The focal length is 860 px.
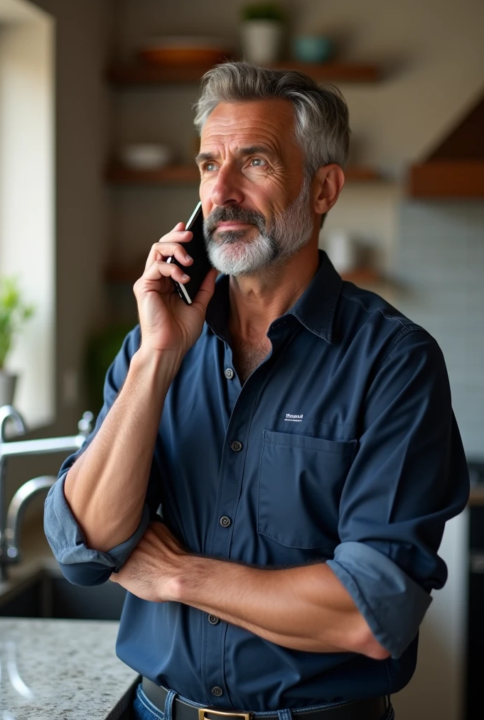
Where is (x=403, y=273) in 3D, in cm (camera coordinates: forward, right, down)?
(398, 74, -40)

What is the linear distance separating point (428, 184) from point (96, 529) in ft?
8.53

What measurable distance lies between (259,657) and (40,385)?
2.01 m

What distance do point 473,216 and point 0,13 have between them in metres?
2.21

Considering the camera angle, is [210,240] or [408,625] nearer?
[408,625]

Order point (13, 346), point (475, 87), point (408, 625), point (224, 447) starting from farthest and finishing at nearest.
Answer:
point (475, 87) → point (13, 346) → point (224, 447) → point (408, 625)

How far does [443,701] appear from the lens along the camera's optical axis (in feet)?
10.3

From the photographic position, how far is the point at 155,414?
4.45 ft

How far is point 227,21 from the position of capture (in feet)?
12.8

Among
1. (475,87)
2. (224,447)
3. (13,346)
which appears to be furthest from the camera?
(475,87)

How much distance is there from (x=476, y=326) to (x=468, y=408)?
0.38m

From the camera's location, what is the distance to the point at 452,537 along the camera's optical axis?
3222 millimetres

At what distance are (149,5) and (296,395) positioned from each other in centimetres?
312

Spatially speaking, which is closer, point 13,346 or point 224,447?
point 224,447

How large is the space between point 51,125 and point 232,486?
2111 mm

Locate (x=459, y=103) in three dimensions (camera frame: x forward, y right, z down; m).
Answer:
(3.89, 0.98, -1.15)

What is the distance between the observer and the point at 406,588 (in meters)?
1.15

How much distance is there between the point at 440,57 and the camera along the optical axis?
3.87 metres

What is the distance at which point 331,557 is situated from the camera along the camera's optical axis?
1307 millimetres

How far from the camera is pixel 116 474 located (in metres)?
1.33

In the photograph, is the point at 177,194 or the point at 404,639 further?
the point at 177,194

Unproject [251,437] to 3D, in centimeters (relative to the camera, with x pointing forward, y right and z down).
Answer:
(136, 1, 12)

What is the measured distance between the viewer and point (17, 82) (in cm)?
306
